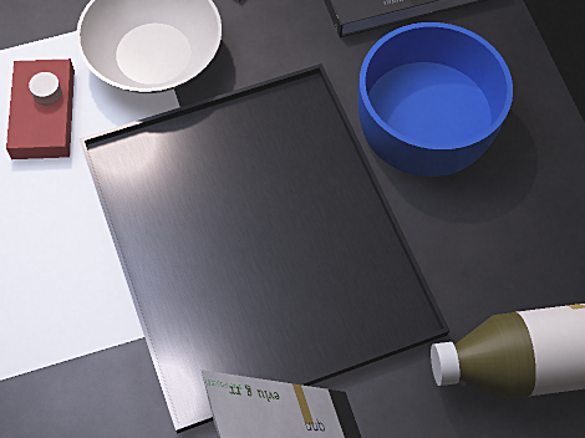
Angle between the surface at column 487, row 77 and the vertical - 5 degrees
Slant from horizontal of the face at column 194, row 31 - 41 degrees
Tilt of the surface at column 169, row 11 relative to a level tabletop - 42 degrees
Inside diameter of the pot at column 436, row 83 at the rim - 113 millimetres
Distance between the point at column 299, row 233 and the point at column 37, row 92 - 245 millimetres
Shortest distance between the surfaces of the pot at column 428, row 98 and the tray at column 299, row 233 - 7 millimetres
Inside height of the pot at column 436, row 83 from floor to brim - 44 millimetres
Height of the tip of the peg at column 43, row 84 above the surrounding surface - 13 millimetres
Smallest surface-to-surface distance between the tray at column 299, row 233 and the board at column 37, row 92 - 9 millimetres
